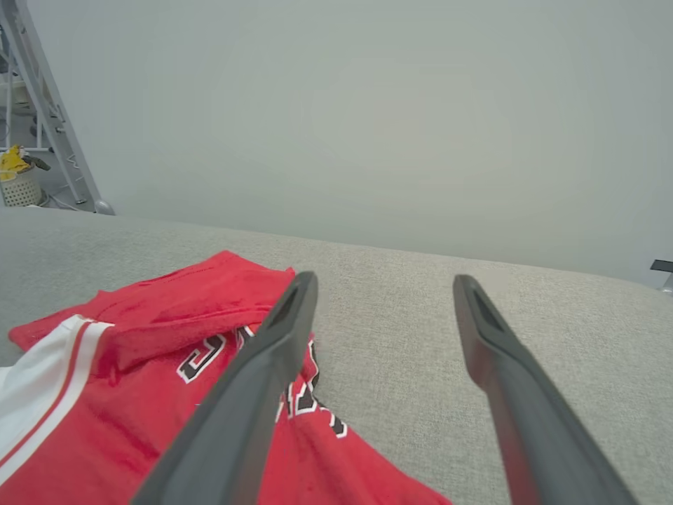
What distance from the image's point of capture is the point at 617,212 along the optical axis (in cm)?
49.8

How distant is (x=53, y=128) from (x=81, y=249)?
1.204 m

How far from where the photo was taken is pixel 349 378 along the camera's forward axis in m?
0.258

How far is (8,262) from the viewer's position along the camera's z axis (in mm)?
405

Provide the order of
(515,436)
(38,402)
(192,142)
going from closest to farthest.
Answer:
(515,436) → (38,402) → (192,142)

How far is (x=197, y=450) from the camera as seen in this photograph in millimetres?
60

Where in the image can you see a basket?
[8, 189]

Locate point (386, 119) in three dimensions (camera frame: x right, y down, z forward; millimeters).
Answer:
(80, -211, 541)

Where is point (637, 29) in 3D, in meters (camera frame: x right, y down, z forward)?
(0.374, -0.280, 0.378)

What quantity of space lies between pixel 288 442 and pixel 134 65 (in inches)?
27.67

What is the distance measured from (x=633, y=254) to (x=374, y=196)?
45.1 centimetres

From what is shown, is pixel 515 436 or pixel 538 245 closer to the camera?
pixel 515 436

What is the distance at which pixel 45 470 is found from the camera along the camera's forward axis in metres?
0.204

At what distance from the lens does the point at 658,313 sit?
32.4cm

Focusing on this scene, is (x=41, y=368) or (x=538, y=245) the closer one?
(x=41, y=368)

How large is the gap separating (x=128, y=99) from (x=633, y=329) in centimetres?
85.6

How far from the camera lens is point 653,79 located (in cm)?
39.8

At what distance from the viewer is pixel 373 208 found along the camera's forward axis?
63.3 cm
